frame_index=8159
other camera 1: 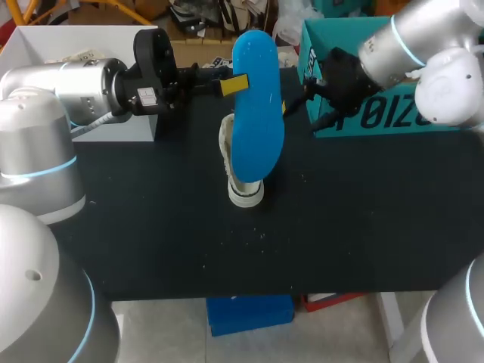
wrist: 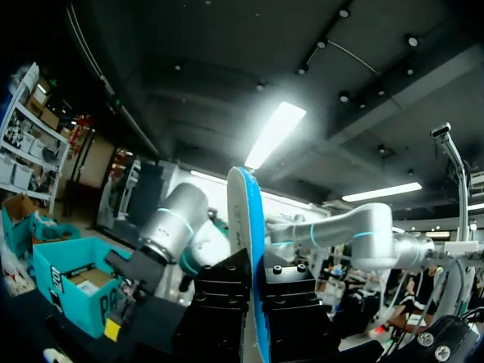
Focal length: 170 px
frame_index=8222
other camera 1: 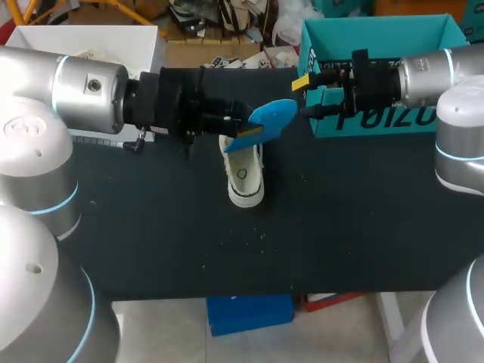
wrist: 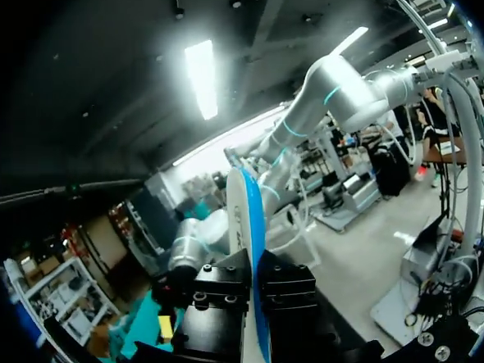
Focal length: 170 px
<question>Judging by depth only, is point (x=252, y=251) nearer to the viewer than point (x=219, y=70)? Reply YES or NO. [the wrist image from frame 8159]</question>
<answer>YES</answer>
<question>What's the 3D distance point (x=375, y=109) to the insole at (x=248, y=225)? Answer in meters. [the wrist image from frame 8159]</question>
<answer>2.03 meters</answer>
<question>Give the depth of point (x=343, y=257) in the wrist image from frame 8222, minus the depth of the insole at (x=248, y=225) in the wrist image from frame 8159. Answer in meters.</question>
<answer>1.14 meters</answer>
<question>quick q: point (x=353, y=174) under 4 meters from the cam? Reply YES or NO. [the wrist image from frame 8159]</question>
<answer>YES</answer>
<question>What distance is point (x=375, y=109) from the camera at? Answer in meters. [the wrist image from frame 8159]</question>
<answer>1.33 meters</answer>
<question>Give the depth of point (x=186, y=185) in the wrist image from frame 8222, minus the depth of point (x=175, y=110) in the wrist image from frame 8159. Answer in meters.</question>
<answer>2.35 meters</answer>
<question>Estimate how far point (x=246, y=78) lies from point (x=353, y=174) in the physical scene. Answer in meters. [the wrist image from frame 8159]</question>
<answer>2.76 meters</answer>
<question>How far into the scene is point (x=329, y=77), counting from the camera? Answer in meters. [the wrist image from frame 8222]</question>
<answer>0.28 meters</answer>
